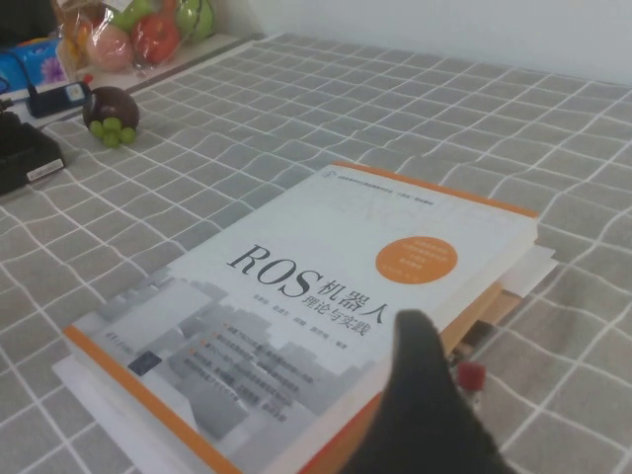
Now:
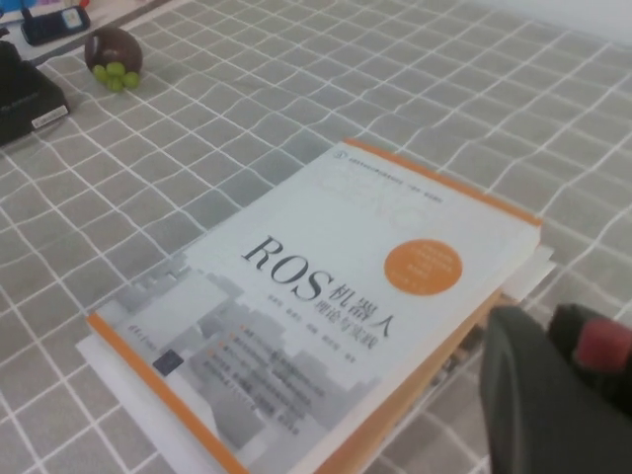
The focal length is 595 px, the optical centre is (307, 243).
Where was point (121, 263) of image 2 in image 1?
[105, 289]
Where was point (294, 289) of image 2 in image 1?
[281, 288]
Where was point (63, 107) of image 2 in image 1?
[59, 160]
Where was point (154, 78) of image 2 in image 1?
[150, 134]
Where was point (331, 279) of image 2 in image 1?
[320, 277]
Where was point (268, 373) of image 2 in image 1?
[252, 365]
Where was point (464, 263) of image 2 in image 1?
[459, 253]
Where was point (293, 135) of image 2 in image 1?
[284, 171]
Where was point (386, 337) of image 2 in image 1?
[380, 323]
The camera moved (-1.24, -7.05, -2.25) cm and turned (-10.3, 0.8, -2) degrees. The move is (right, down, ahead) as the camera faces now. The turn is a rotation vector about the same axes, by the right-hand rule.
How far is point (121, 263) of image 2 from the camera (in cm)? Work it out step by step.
Same point in image 1: (105, 289)
Lens distortion: small
Without the rotation = (105, 289) rotated by (10.3, -0.8, 2) degrees = (95, 174)
Parallax in y = 174 - 263 = -89 px
Pixels from centre = 174 - 243 = -69 px
Depth = (focal length × move down - pixels from centre × move ahead) / parallax = (595 × (-7.05) - (-69) × (-2.25)) / (-89) = (-4194.75 - 155.25) / (-89) = -4350 / (-89) = 48.9 cm
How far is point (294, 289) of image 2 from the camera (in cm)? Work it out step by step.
Same point in image 1: (281, 288)
Lens distortion: small
Without the rotation = (281, 288) rotated by (10.3, -0.8, 2) degrees = (273, 180)
Parallax in y = 180 - 289 = -109 px
Pixels from centre = 180 - 243 = -63 px
Depth = (focal length × move down - pixels from centre × move ahead) / parallax = (595 × (-7.05) - (-63) × (-2.25)) / (-109) = (-4194.75 - 141.75) / (-109) = -4336.5 / (-109) = 39.8 cm
